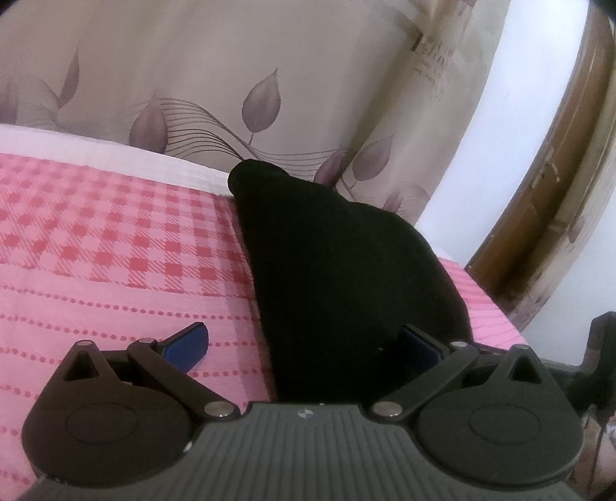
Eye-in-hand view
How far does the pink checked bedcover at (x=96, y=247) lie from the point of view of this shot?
About 161 millimetres.
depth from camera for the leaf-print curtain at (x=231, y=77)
About 296 millimetres.
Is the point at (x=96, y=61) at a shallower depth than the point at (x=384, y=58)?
Yes.
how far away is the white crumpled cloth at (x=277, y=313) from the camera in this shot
Not in this picture.
